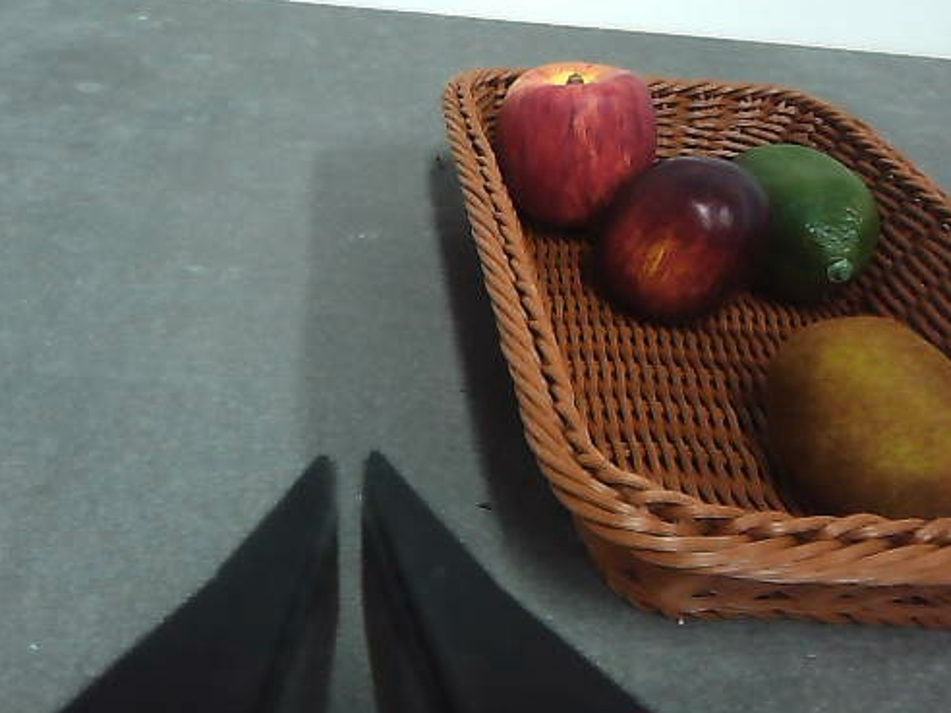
- If this shot were printed on clear film and looked at from the back, would the dark red-purple fruit seen at (679,232) appear on the left or right of the yellow-brown fruit?
- right
- If the dark red-purple fruit seen at (679,232) and the yellow-brown fruit got mixed up and traded places, where would the yellow-brown fruit sit relative to the dark red-purple fruit seen at (679,232) afterward, left or right?
- left
- If this picture were rotated 90 degrees clockwise, which of the dark red-purple fruit seen at (679,232) or the yellow-brown fruit would be further left?
- the yellow-brown fruit
